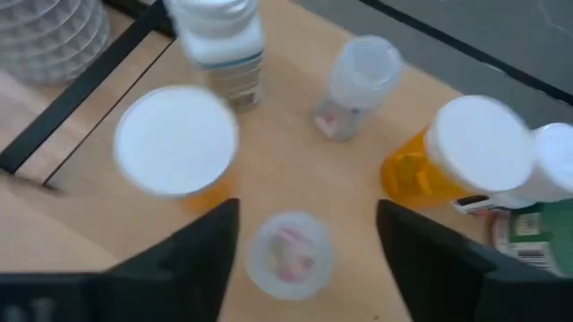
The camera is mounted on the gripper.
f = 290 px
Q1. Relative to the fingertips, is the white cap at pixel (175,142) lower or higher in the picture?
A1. higher

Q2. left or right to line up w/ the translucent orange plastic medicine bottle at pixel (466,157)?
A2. right

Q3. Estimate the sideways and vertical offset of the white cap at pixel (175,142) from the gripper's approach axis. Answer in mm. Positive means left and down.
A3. (53, -24)

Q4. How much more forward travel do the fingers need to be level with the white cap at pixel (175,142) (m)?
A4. 0.009

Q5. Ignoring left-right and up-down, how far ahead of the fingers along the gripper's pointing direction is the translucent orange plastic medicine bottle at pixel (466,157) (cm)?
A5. 2.5

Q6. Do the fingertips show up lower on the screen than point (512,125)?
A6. yes

